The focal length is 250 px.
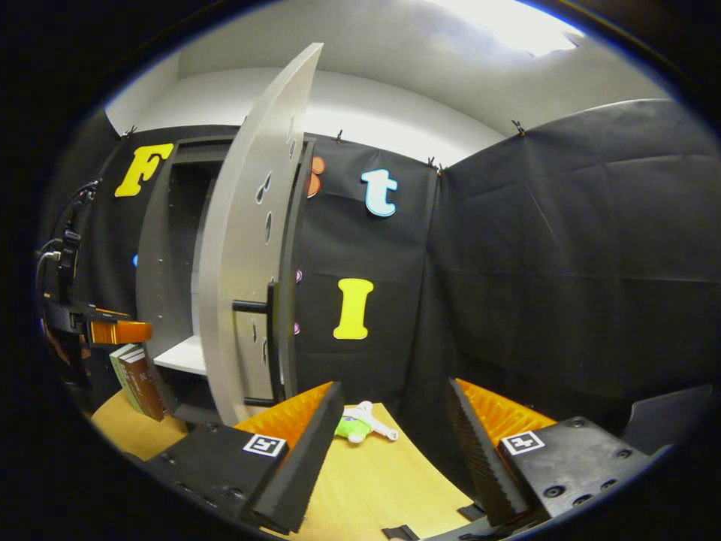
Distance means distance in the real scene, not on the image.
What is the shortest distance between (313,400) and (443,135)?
1.822 m

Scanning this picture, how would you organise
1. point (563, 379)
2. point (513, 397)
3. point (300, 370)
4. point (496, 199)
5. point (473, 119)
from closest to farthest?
1. point (563, 379)
2. point (513, 397)
3. point (496, 199)
4. point (300, 370)
5. point (473, 119)

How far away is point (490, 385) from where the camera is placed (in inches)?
27.35

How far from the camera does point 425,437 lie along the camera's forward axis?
0.941 m

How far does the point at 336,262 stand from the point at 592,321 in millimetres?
974

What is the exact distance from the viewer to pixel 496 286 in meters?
0.772

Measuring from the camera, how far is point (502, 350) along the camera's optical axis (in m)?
0.687

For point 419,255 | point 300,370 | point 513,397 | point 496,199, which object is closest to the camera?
point 513,397

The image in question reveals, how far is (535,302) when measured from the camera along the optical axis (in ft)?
1.995

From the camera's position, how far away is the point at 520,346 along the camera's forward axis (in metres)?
0.626

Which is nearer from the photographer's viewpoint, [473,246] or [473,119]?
[473,246]

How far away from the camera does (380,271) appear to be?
110.7cm

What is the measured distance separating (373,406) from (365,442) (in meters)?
0.249

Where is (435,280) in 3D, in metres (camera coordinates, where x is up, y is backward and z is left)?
(-0.055, -1.109, -0.360)

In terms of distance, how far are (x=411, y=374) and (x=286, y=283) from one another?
0.977m

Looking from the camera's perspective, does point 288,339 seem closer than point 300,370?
Yes

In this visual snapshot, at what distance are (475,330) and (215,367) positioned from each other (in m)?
0.914

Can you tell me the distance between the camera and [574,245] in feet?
1.616

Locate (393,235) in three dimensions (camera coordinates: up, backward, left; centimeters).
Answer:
(19.0, -112.9, -15.7)

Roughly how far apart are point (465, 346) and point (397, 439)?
0.500 meters

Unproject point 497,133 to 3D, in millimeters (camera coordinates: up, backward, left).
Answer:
(1546, -1706, -1266)

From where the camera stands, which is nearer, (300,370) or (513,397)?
(513,397)

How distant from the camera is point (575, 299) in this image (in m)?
0.475
